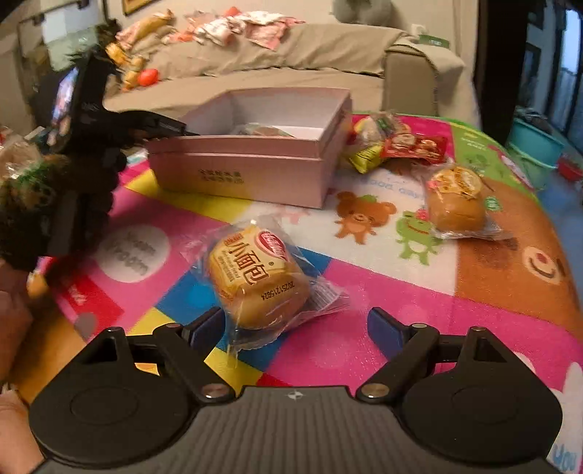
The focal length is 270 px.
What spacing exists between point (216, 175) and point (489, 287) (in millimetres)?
263

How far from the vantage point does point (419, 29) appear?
983mm

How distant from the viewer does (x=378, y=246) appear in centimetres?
21.2

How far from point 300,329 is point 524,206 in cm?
30.1

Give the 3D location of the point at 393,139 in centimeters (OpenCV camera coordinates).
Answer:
(11.9, -12.8, 29.6)

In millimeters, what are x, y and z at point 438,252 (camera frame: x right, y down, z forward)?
(119, 5, 205)

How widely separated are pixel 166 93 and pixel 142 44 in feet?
2.964

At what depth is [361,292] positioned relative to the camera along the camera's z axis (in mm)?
183

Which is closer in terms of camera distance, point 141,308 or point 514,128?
point 141,308

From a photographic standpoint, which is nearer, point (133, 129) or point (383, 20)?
point (133, 129)

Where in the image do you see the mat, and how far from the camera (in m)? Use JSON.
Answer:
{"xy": [364, 282], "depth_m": 0.188}

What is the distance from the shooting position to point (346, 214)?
24.0 centimetres

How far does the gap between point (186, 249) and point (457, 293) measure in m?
0.219

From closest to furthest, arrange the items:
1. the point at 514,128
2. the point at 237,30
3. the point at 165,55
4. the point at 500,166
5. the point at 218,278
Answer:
the point at 218,278 < the point at 500,166 < the point at 514,128 < the point at 237,30 < the point at 165,55

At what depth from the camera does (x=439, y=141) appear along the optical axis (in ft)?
0.920

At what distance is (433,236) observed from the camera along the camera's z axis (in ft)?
0.706

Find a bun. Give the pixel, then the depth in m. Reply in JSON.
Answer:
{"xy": [255, 277], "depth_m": 0.141}

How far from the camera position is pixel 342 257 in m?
0.205

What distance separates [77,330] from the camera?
158 mm
